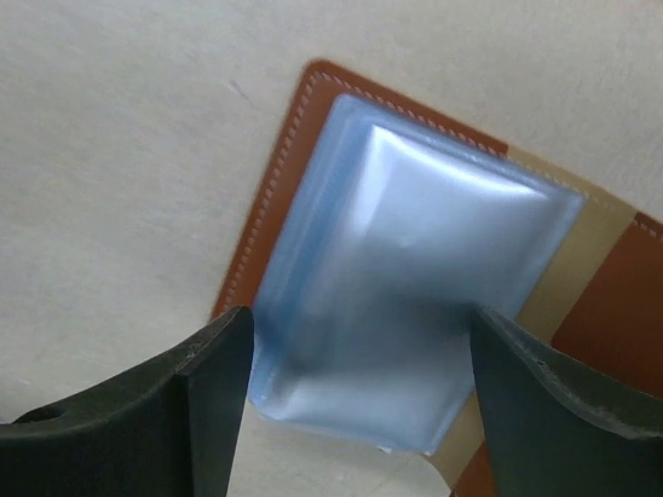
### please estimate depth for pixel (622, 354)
12.2 cm

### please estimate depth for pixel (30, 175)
15.7 cm

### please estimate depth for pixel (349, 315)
15.1 cm

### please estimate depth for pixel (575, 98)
13.5 cm

